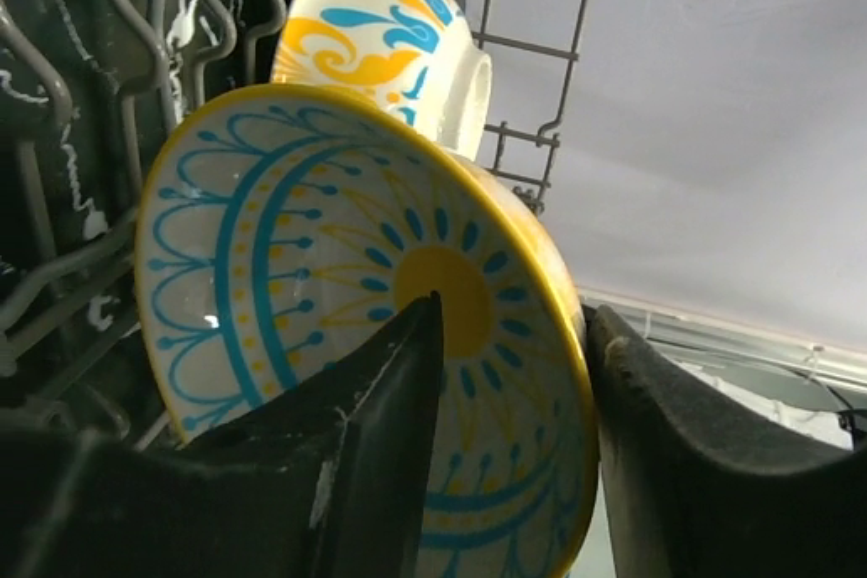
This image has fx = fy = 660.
the blue-dotted bowl near <299, 214> sideways correction (centimetres; count right as positive):
-5.2
the blue-dotted bowl near <299, 214> axial distance ahead of gripper (centimetres):
2.4
